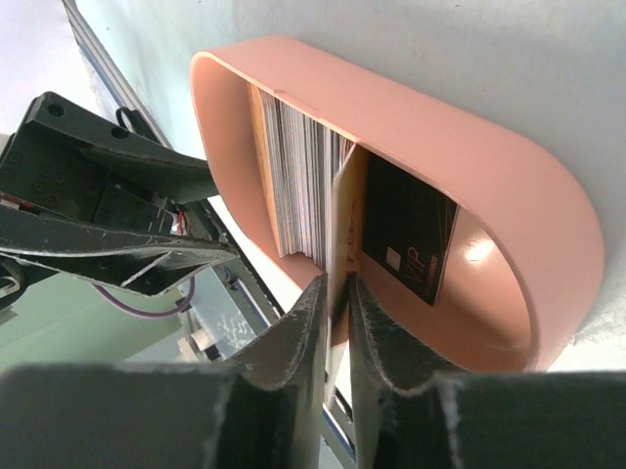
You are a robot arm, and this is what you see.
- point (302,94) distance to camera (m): 0.140
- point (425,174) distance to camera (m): 0.103
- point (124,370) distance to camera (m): 0.033
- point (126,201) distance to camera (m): 0.279
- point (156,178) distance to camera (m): 0.273
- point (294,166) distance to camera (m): 0.188
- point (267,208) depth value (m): 0.239
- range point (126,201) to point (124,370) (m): 0.269
